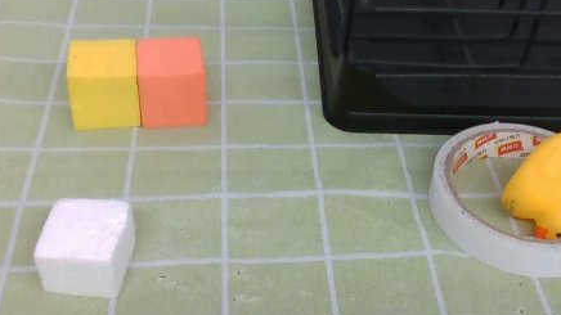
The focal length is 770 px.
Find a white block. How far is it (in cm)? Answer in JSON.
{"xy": [86, 244], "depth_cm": 34.2}
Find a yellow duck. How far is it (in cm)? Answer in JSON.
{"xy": [552, 187], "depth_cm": 38.8}
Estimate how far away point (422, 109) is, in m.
0.462
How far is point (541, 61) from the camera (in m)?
0.505
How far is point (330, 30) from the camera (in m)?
0.490
